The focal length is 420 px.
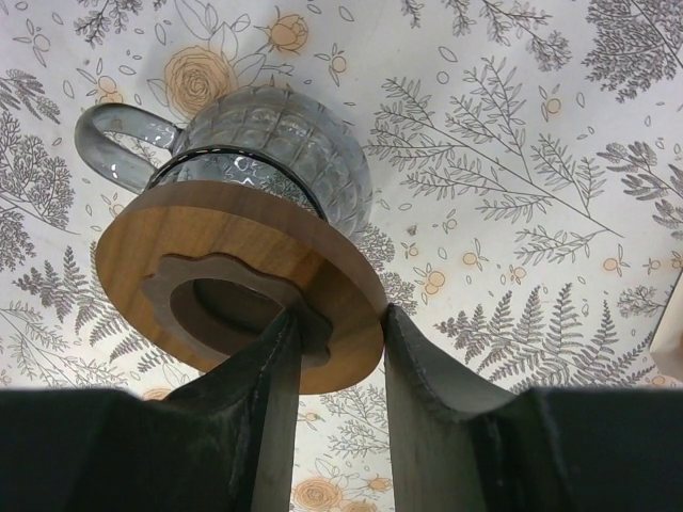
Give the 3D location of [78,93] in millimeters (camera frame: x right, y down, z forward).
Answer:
(-149, -93, 230)

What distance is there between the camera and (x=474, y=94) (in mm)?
223

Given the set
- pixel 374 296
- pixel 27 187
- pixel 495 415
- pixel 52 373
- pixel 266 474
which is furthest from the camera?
pixel 52 373

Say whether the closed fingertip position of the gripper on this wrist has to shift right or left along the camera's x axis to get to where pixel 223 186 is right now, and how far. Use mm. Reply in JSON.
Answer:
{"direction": "left", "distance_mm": 31}

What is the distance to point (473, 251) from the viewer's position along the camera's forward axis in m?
0.259

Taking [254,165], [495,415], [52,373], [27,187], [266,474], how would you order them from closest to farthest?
[495,415]
[266,474]
[254,165]
[27,187]
[52,373]

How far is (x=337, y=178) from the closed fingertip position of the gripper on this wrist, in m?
0.073

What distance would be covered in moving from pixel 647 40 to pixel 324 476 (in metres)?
0.363

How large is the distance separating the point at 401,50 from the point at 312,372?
0.168m

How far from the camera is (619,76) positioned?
217 millimetres

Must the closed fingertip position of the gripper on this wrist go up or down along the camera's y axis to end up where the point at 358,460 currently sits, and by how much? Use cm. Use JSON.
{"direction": "down", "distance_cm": 14.2}

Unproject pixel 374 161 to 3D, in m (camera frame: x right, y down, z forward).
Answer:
(0.016, -0.057, 0.239)

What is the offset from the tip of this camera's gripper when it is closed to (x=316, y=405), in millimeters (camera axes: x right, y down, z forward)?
(-20, 90, 165)

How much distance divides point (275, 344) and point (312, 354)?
4.2 cm

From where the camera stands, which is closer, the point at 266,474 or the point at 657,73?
the point at 266,474

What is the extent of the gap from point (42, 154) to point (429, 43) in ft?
0.755

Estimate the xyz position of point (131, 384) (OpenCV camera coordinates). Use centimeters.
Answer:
(-16.1, 9.4, 31.3)

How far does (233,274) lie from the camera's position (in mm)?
121

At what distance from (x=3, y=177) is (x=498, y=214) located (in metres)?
0.300

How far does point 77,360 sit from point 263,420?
0.310 metres

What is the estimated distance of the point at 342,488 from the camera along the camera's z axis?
35.0cm

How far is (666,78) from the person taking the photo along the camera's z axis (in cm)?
21.6

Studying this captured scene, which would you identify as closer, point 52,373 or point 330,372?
point 330,372

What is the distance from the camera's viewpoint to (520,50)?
0.701ft

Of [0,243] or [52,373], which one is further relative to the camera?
[52,373]

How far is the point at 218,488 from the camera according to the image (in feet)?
0.173

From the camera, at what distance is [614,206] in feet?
0.803
